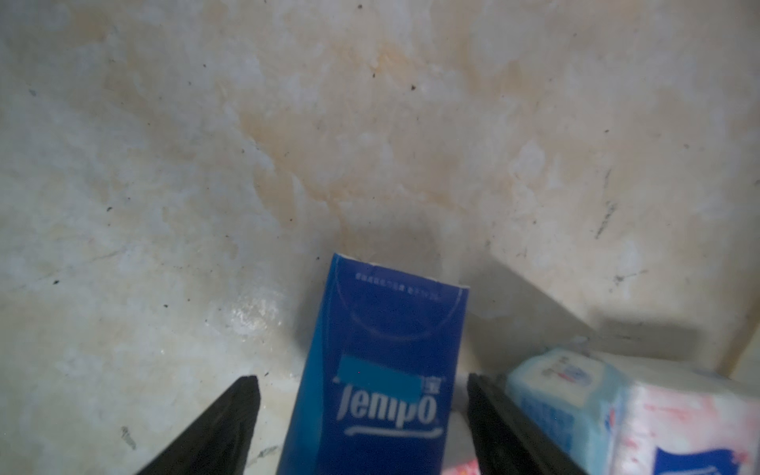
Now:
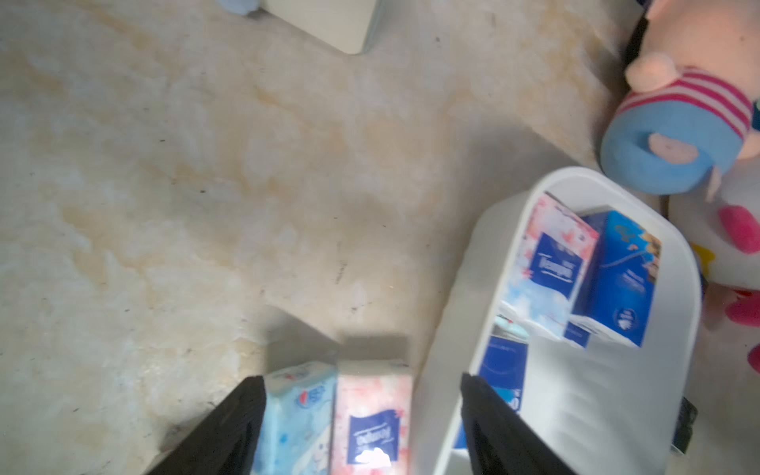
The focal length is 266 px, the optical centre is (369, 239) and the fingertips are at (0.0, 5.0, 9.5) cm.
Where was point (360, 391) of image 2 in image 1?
[678, 413]
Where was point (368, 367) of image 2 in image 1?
[671, 375]
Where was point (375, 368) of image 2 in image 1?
[685, 378]
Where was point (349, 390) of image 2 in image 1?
[658, 409]
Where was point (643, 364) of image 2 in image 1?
out of view
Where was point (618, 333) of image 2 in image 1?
out of view
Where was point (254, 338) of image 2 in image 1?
[474, 309]
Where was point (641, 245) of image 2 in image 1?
out of view
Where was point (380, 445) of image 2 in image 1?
out of view
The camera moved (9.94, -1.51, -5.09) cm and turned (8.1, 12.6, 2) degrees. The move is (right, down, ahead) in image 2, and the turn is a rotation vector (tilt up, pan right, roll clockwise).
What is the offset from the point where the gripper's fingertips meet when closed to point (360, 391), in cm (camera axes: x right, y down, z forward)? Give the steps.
Same point in image 1: (678, 413)
Lens distortion: small
With the camera's turn undone = (678, 413) rotated by (-8.1, -12.6, -2) degrees = (592, 420)
Disparity in x = 592 - 360 = 232 px
Pixels from centre = 592 - 369 = 223 px
Depth = (focal length * move right - pixels from centre * move ahead) / disparity = (266 * 9.94 - 223 * (-5.09)) / 232 = (2644.04 - (-1135.07)) / 232 = 3779.11 / 232 = 16.3 cm
Right of the camera ~ -0.5 cm
Down from the camera ~ 8.7 cm
From the fingertips = (right, down, depth) - fingertips = (-0.5, 8.7, 16.3) - (0.0, 5.0, 9.5) = (-0.5, 3.7, 6.8) cm
Between the fingers? no
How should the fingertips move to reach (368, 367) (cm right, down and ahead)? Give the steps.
Same point in image 1: (671, 375)
Lens distortion: small
With the camera's turn undone = (671, 375) rotated by (-8.1, -12.6, -2) degrees = (582, 385)
Disparity in x = 582 - 368 = 214 px
Pixels from centre = 582 - 369 = 213 px
Depth = (focal length * move right - pixels from centre * move ahead) / disparity = (266 * 9.94 - 213 * (-5.09)) / 214 = (2644.04 - (-1084.17)) / 214 = 3728.21 / 214 = 17.4 cm
Right of the camera ~ 0.0 cm
Down from the camera ~ 7.9 cm
From the fingertips = (right, down, depth) - fingertips = (0.0, 7.9, 17.4) - (0.0, 5.0, 9.5) = (0.0, 2.9, 7.9) cm
Between the fingers? no
